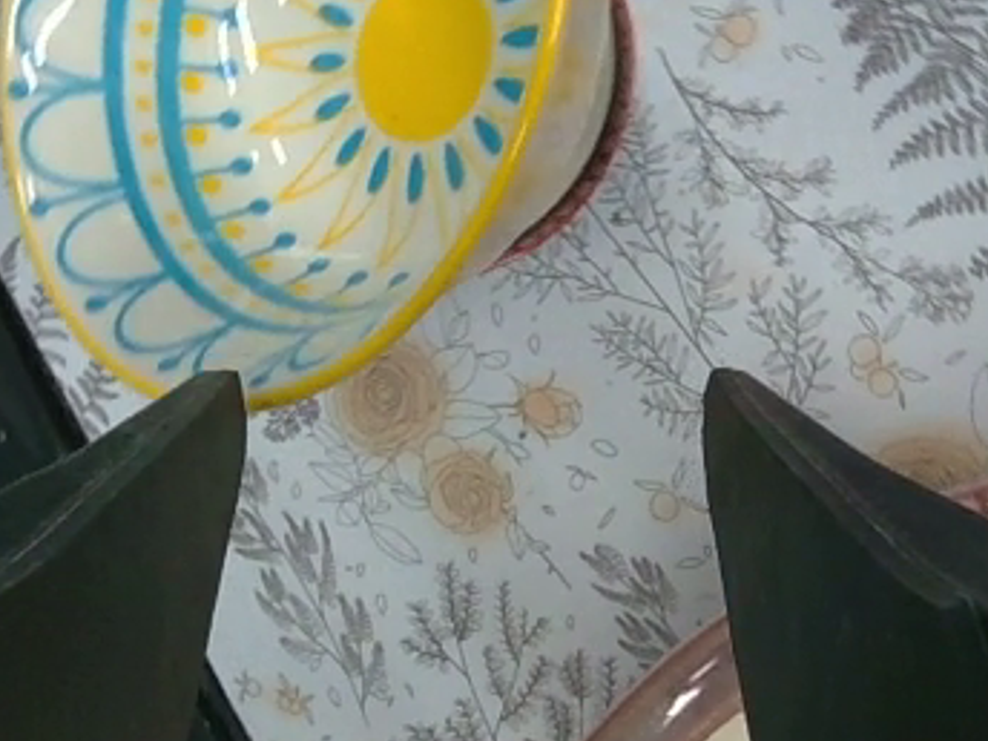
Relative to the gripper, how far over to the left or right is the small bowl seen at <311, 67>? [inches] Positive means right.
-1.2
how far do the fingers have to go forward to get to the small bowl seen at <311, 67>
[inches]
3.0
